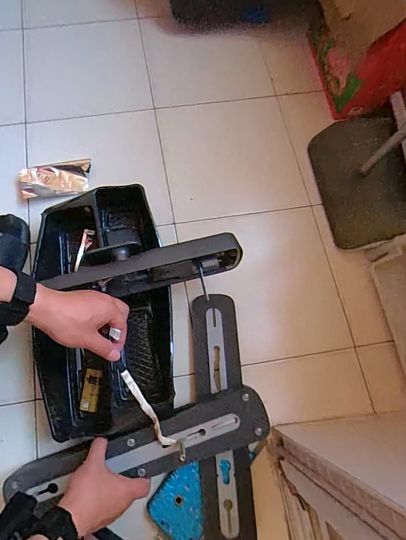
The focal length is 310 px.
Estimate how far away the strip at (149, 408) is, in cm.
44.4
